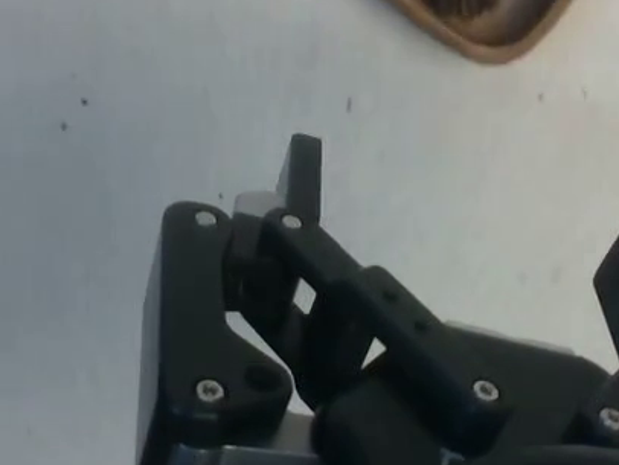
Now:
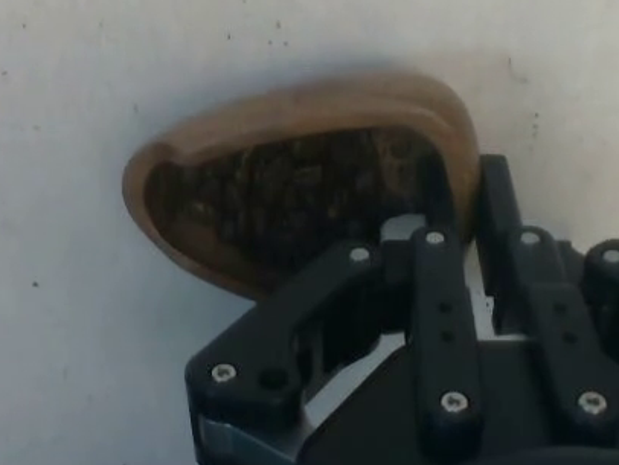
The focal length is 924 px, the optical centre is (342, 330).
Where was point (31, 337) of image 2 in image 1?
[192, 46]
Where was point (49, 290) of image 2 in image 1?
[229, 2]
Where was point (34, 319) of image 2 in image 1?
[203, 28]
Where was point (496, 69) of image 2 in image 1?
out of view
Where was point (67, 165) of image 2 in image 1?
out of view
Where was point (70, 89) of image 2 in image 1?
out of view
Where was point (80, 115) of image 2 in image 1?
out of view
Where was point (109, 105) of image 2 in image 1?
out of view
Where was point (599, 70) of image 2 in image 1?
out of view
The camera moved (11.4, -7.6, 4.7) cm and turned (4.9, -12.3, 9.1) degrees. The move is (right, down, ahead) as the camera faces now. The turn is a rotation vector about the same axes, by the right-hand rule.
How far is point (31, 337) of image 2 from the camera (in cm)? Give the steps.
Match in image 1: (192, 46)
Lens distortion: small
With the camera's turn undone = (192, 46) rotated by (-4.9, 12.3, -9.1) degrees = (357, 145)
Parallax in x = 357 - 31 = 326 px
Pixels from centre = 357 - 342 = 15 px
Depth = (focal length * move right - pixels from centre * move ahead) / parallax = (924 * 11.4 - 15 * 4.7) / 326 = (10533.6 - 70.5) / 326 = 10463.1 / 326 = 32.1 cm
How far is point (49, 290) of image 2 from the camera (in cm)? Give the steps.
Match in image 1: (229, 2)
Lens distortion: small
With the camera's turn undone = (229, 2) rotated by (-4.9, 12.3, -9.1) degrees = (385, 96)
Parallax in x = 385 - 49 = 336 px
Pixels from centre = 385 - 342 = 43 px
Depth = (focal length * move right - pixels from centre * move ahead) / parallax = (924 * 11.4 - 43 * 4.7) / 336 = (10533.6 - 202.1) / 336 = 10331.5 / 336 = 30.7 cm
